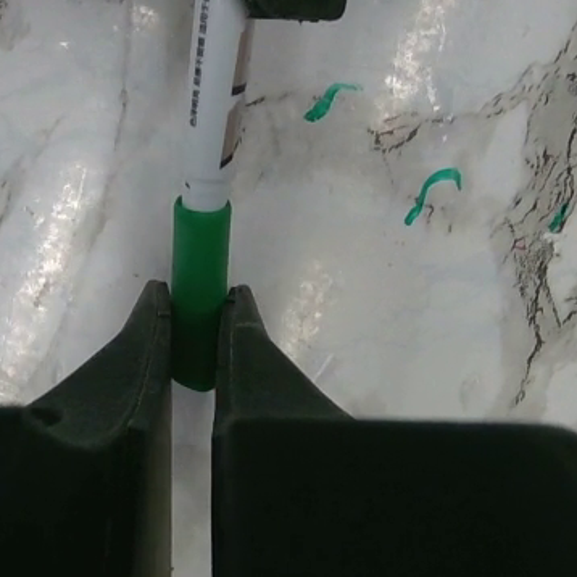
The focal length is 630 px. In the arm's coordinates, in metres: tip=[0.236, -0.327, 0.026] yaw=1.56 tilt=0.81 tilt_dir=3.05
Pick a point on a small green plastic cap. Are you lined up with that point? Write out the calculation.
Small green plastic cap: pixel (199, 286)
Spot straight below the gripper: (201, 292)
Gap right in the image ≈ -0.001 m
Gap up in the image ≈ 0.007 m
Image right, in the arm's axes = (cos(yaw), sin(yaw)) = (cos(1.56), sin(1.56)) = (0.011, 1.000)
Image up, in the arm's axes = (-sin(yaw), cos(yaw)) = (-1.000, 0.011)
Move = gap right × image right + gap up × image up = -0.001 × (0.011, 1.000) + 0.007 × (-1.000, 0.011) = (-0.007, -0.001) m
New position = tip + move = (0.236, -0.327) + (-0.007, -0.001) = (0.229, -0.328) m
Length of the move = √((-0.007)² + (-0.001)²) = 0.007 m
Lined up (within 0.02 m)? 0.007 < 0.02, so yes
